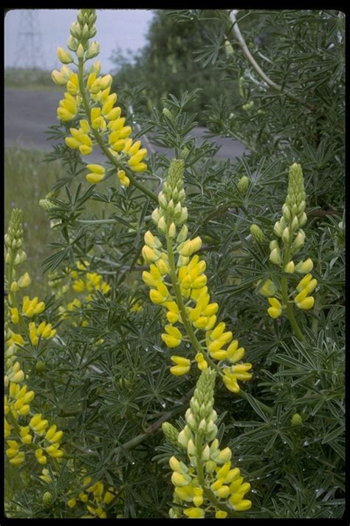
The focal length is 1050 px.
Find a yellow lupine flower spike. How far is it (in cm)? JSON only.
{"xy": [186, 287], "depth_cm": 95.9}
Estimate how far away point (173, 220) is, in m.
0.961
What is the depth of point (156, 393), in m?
1.140
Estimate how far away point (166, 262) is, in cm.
96.8
